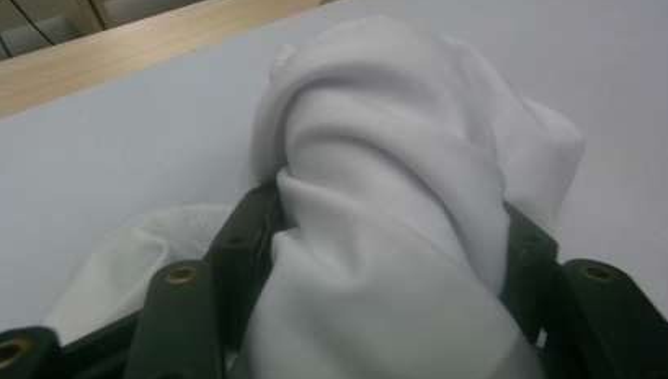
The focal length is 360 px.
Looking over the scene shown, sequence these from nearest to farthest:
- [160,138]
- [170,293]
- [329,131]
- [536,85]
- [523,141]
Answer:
1. [170,293]
2. [329,131]
3. [523,141]
4. [160,138]
5. [536,85]

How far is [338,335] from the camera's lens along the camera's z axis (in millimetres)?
70

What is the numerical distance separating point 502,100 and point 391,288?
0.07 meters

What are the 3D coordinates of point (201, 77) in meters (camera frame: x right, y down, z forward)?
(-0.082, -0.069, 0.218)

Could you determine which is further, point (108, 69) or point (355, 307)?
point (108, 69)

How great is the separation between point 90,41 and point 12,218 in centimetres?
18.1

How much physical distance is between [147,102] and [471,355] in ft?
0.68

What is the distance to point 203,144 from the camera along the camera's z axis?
0.607ft

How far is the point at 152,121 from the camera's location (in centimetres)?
19.3

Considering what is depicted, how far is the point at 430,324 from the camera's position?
0.07 m

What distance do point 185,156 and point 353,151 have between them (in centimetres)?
12.7

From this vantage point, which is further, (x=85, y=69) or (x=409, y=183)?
(x=85, y=69)

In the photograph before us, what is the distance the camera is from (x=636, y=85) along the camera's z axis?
0.23m

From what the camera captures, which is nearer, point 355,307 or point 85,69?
point 355,307

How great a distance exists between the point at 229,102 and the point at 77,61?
0.472 feet

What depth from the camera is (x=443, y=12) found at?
0.28 metres

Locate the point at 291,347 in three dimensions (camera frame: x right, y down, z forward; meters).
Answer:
(-0.009, 0.032, 0.071)

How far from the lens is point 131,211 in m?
0.16

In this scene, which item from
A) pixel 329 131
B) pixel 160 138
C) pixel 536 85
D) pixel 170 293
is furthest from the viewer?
pixel 536 85

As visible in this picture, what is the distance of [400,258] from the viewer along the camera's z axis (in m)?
0.07

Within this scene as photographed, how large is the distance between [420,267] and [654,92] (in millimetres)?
258

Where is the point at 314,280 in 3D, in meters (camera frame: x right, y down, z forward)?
(-0.004, 0.019, 0.074)

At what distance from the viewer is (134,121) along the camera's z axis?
0.632 feet
